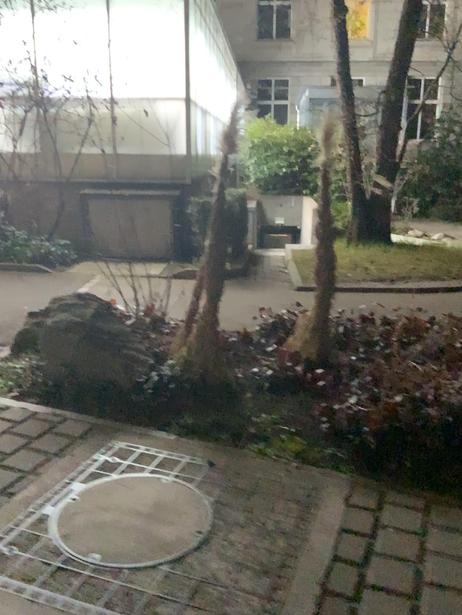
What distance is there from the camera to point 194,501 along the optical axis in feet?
8.69

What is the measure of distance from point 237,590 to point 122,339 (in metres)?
2.05

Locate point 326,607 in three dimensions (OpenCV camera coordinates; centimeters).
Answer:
(33, 104, 206)

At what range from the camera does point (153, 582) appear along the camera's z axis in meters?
2.14

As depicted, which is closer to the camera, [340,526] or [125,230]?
[340,526]

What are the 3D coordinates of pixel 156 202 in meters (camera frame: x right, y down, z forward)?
(-0.59, -0.83, 4.67)

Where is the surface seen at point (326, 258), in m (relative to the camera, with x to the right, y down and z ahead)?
(0.65, -0.34, 4.07)

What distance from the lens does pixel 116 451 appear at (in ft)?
10.1

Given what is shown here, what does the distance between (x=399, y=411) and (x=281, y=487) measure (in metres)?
0.84

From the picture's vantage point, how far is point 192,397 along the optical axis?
3685 mm

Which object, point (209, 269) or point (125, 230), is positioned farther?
point (125, 230)

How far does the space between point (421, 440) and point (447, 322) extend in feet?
5.53

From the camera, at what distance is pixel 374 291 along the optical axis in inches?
191

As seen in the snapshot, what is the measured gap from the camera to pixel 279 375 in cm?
402

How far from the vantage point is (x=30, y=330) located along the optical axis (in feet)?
14.6

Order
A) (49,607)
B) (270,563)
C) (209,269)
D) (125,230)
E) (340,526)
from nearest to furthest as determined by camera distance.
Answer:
(49,607) < (270,563) < (340,526) < (209,269) < (125,230)

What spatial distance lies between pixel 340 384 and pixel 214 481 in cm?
108

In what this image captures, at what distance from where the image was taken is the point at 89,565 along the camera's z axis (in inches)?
86.6

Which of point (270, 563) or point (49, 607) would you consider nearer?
point (49, 607)

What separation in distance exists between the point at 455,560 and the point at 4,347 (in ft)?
11.2

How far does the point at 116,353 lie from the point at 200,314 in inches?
23.3

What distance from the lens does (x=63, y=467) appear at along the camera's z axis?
287 cm

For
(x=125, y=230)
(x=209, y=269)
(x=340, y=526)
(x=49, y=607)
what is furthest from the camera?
(x=125, y=230)
